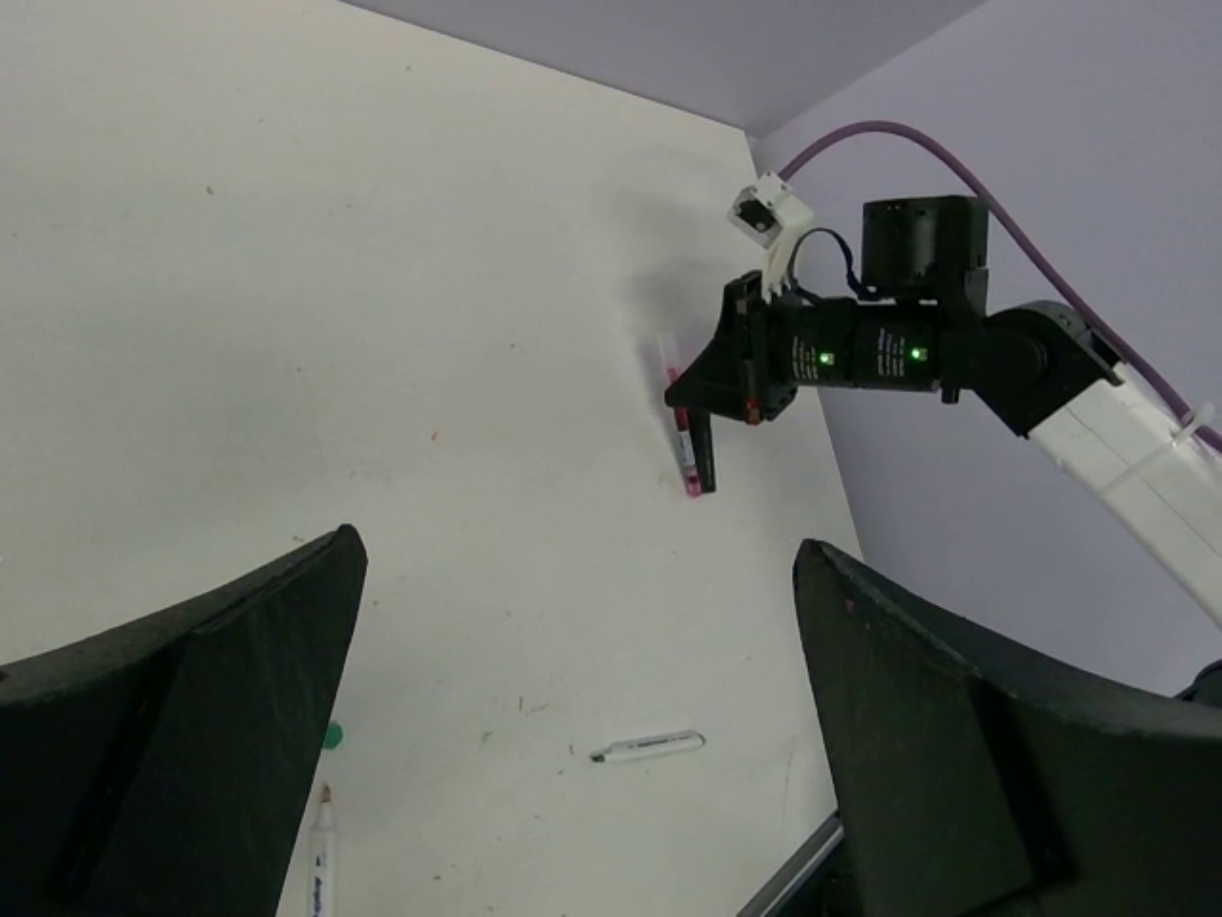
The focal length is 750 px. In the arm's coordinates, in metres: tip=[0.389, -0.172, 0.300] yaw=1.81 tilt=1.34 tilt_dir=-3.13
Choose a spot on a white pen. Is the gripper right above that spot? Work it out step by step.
White pen: pixel (325, 839)
Where the gripper would land: (168, 659)
Gap right in the image: about 0.089 m
Gap up in the image: about -0.080 m
Image right, in the arm's axes = (cos(yaw), sin(yaw)) = (cos(1.81), sin(1.81)) = (-0.237, 0.972)
Image up, in the arm's axes = (-sin(yaw), cos(yaw)) = (-0.972, -0.237)
Move = gap right * image right + gap up * image up = 0.089 * (-0.237, 0.972) + (-0.080) * (-0.972, -0.237) = (0.057, 0.105) m
Target = tip + move = (0.389, -0.172) + (0.057, 0.105) = (0.446, -0.067) m
Distance to move = sqrt(0.057^2 + 0.105^2) = 0.119 m
Lined up (within 0.02 m)? 0.119 >= 0.02, so no
